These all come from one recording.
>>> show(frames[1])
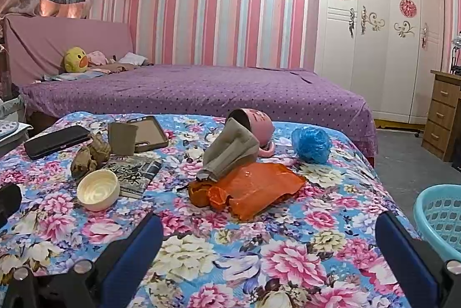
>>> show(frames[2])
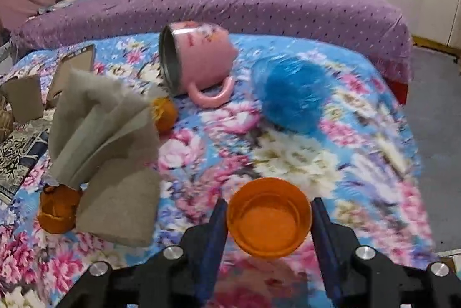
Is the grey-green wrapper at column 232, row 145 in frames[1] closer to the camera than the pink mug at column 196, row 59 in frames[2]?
No

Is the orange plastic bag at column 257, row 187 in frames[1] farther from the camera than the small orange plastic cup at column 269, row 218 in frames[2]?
Yes

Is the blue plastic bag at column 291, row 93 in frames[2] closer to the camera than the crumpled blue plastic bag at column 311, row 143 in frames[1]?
Yes

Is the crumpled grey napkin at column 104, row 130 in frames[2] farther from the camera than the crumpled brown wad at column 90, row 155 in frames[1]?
No

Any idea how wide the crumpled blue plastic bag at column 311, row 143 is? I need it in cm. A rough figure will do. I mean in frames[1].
7 centimetres

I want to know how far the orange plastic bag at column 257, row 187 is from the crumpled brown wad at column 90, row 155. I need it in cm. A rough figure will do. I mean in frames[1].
25 centimetres

